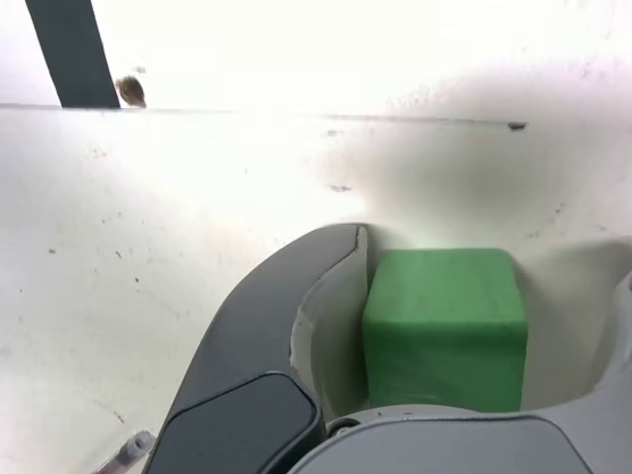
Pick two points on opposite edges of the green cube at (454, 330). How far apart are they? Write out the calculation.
True size ≈ 4.0 cm
Edge pixels: (363, 330), (527, 330)
Apparent size = 527 - 363 = 164 px
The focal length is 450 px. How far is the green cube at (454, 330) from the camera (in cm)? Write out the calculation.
Depth = focal length * true size / apparent size = 450 * 4.0 / 164 = 11.0 cm
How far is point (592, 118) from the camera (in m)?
0.115
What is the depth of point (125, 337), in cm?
18.0
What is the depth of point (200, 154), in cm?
13.7
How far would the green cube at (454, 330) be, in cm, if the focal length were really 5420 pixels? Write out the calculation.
Depth = focal length * true size / apparent size = 5420 * 4.0 / 164 = 132.2 cm
